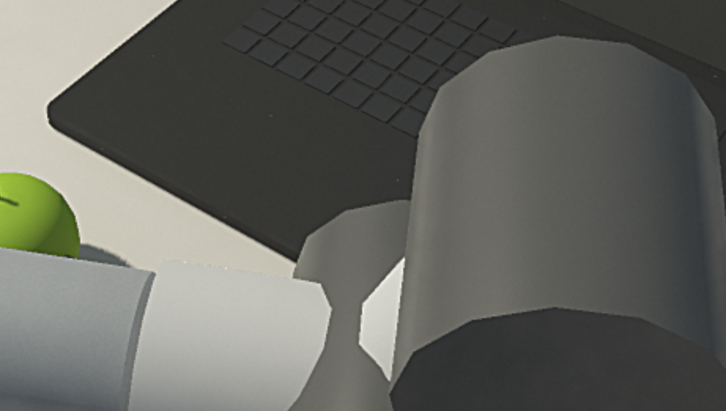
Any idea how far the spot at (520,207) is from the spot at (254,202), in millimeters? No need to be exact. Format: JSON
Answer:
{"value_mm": 388}
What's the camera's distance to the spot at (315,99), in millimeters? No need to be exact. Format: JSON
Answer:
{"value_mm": 690}
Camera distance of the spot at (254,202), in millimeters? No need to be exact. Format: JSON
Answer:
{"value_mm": 638}
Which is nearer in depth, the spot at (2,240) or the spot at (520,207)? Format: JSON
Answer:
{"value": "spot at (520,207)"}
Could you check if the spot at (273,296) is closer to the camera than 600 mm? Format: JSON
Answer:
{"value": true}
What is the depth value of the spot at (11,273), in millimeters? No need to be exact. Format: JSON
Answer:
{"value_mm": 323}
